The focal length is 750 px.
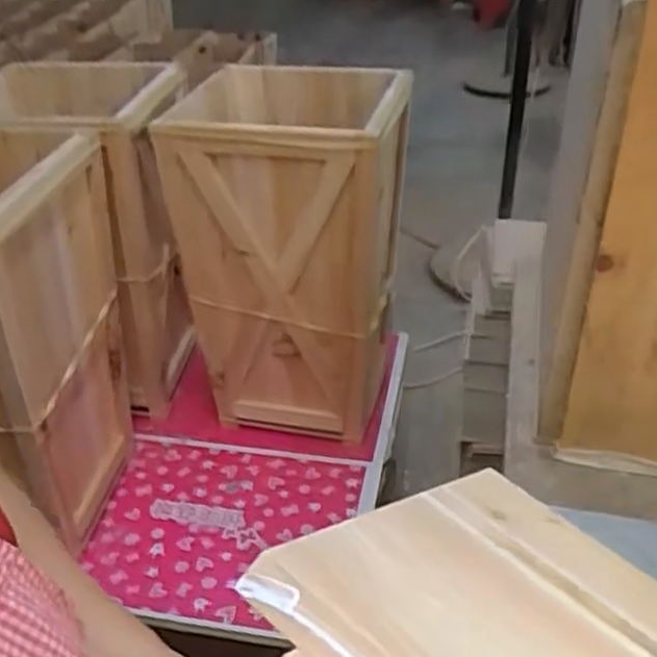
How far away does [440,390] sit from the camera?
1.725 meters

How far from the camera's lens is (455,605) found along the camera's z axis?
1.389ft

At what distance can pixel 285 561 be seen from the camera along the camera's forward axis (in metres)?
0.411

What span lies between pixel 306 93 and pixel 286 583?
0.690 meters

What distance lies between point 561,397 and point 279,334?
40.7cm

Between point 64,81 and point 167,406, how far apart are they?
474mm

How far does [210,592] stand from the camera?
846 millimetres

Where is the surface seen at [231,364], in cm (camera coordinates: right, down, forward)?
(-12.9, 4.9, 100.4)

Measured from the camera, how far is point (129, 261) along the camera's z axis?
3.037 feet

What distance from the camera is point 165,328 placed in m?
1.083

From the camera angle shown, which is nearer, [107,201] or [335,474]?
[107,201]

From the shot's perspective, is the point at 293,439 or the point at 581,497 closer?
the point at 581,497

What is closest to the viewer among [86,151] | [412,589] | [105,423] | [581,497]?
[412,589]

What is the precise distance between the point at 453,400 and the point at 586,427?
1057 millimetres

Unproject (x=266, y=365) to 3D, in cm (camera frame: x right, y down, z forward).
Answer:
(-8.3, 5.0, 99.6)

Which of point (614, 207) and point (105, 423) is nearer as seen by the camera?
point (614, 207)

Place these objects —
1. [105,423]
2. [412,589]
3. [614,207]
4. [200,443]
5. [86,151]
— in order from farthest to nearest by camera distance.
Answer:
[200,443]
[105,423]
[86,151]
[614,207]
[412,589]

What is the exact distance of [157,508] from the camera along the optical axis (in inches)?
37.29

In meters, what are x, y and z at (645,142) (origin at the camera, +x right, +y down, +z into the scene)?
(0.206, -0.122, 0.496)

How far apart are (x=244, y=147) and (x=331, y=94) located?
17.5 cm

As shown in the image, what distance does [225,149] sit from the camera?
81.7 centimetres

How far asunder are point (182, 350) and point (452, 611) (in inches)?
31.42

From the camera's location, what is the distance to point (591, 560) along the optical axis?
18.93 inches
